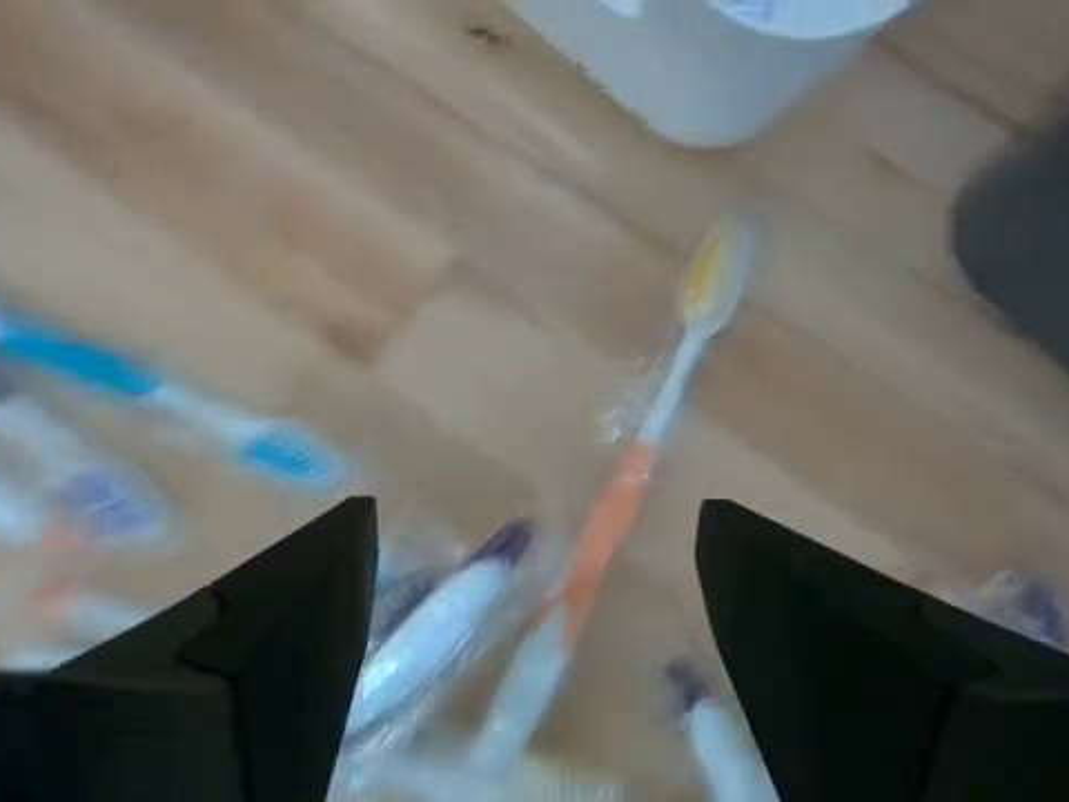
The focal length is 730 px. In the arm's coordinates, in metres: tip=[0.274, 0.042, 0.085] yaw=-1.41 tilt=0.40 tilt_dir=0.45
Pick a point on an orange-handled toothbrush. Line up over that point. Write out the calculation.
Orange-handled toothbrush: pixel (631, 484)
Going straight down, the gripper lands at: (549, 477)
Offset right in the image ≈ 0.023 m
Offset up in the image ≈ -0.002 m
Image right, in the arm's axes = (cos(yaw), sin(yaw)) = (cos(-1.41), sin(-1.41)) = (0.160, -0.987)
Image up, in the arm's axes = (-sin(yaw), cos(yaw)) = (0.987, 0.160)
Move = offset right × image right + offset up × image up = 0.023 × (0.160, -0.987) + (-0.002) × (0.987, 0.160) = (0.002, -0.023) m
Target = tip + move = (0.274, 0.042) + (0.002, -0.023) = (0.276, 0.019) m
Distance to move = √(0.002² + (-0.023)²) = 0.023 m
Lined up already (within 0.02 m)? 0.023 ≥ 0.02, so no
